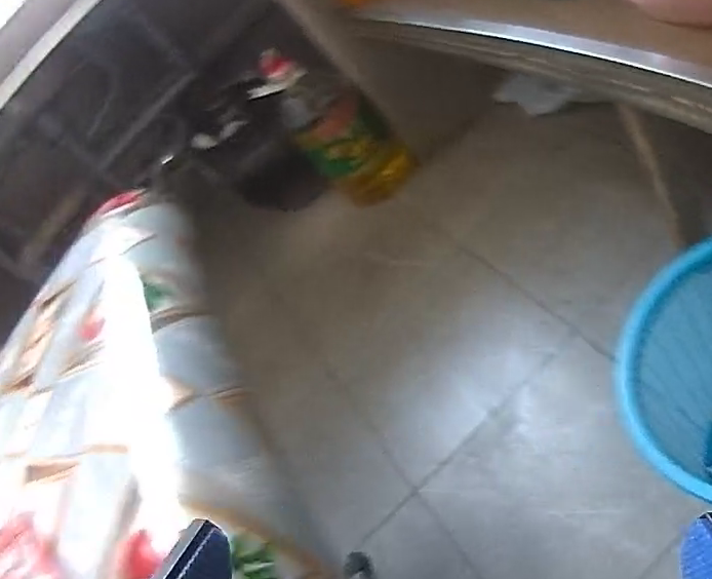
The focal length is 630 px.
[INFO] more remote of the spot at pixel (287, 425) and the spot at pixel (556, 79): The spot at pixel (287, 425).
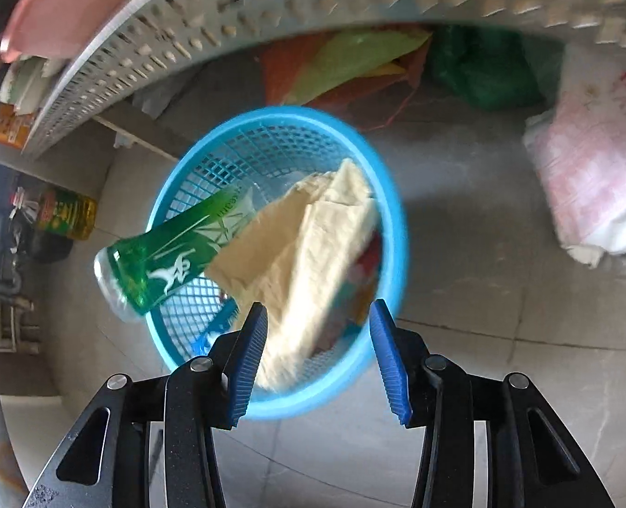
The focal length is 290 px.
[INFO] more remote of the spot at pixel (118, 347) and the spot at pixel (173, 347): The spot at pixel (118, 347).
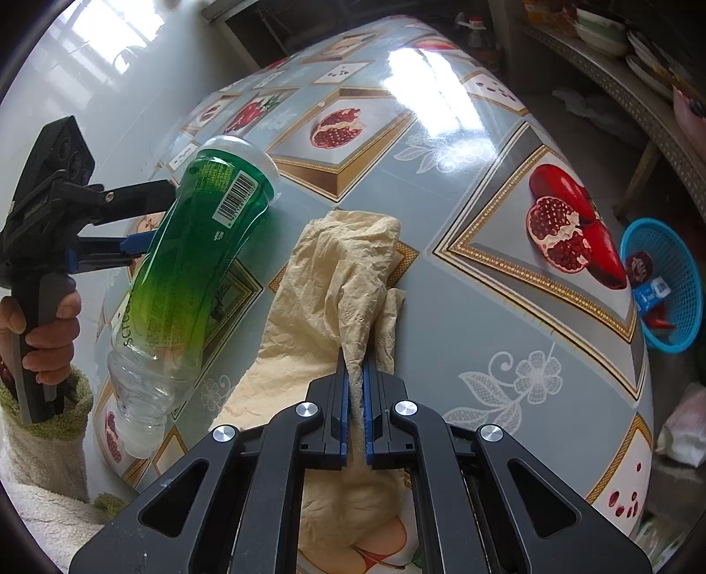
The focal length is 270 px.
[INFO] more remote of the spot at pixel (307, 425) and the spot at pixel (512, 402): The spot at pixel (512, 402).
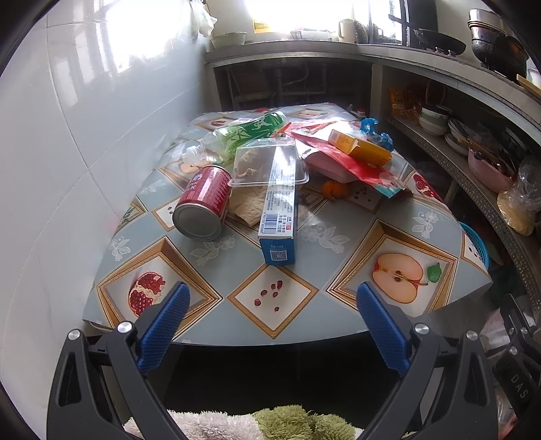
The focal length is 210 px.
[INFO] more remote of the spot at pixel (229, 320) and the spot at pixel (235, 226): The spot at pixel (235, 226).
